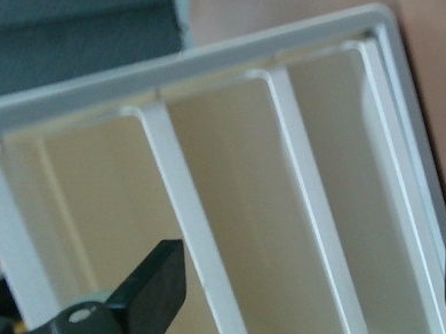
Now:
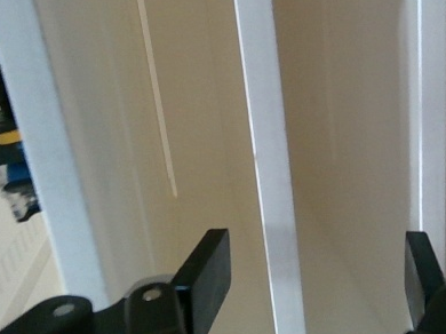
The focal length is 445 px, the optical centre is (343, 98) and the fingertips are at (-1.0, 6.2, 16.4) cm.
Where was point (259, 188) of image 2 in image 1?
[210, 310]
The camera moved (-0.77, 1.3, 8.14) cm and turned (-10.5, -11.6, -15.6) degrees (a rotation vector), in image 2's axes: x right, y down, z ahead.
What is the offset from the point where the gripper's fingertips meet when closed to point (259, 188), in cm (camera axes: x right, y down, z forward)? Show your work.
In image 1: (210, 310)
Lens distortion: small, but the point shifts too little to triangulate reliably
Estimated depth ≈ 15.1 cm
Right of the camera = (x − centre x) × depth / focal length = (259 − 343) × 15.1 / 445 = -2.9 cm
Down from the camera = (y − centre y) × depth / focal length = (188 − 98) × 15.1 / 445 = 3.1 cm
From the fingertips = (right, down, depth) − fingertips = (-2.9, 3.1, 15.1) − (-1.0, 6.2, 16.4) = (-1.9, -3.1, -1.3) cm
Would the fingertips close on that exact spot? no
